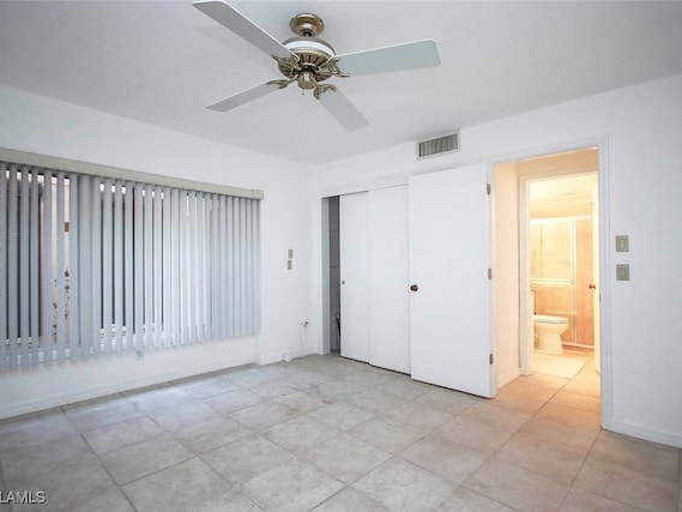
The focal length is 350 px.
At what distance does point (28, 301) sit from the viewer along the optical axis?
2.79 meters

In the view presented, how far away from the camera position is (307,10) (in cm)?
178

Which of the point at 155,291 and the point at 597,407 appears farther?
the point at 155,291

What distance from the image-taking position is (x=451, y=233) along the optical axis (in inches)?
132

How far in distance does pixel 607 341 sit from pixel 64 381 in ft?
14.3

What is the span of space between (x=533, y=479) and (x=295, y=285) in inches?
129

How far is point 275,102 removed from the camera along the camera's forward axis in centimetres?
284

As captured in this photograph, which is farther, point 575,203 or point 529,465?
point 575,203

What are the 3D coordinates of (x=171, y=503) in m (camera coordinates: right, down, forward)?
(-0.85, 1.25, 1.80)

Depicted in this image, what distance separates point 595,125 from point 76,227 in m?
4.27

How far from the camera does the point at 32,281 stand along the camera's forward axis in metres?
2.81

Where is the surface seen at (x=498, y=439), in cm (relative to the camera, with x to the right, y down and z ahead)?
(108, 126, 241)

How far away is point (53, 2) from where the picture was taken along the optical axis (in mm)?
1797

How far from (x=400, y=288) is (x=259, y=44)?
289 cm

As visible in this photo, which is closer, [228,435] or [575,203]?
[228,435]

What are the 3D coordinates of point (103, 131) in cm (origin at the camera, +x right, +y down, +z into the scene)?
(-208, -109, 312)

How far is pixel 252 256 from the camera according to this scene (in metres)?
4.22

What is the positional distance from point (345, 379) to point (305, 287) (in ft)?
4.82

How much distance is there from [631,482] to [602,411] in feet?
2.52

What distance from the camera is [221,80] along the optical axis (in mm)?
2519

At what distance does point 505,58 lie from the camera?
221 centimetres

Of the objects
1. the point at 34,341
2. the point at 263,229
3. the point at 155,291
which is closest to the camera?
the point at 34,341

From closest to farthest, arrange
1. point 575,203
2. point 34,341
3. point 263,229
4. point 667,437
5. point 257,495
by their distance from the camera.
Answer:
point 257,495 < point 667,437 < point 34,341 < point 263,229 < point 575,203
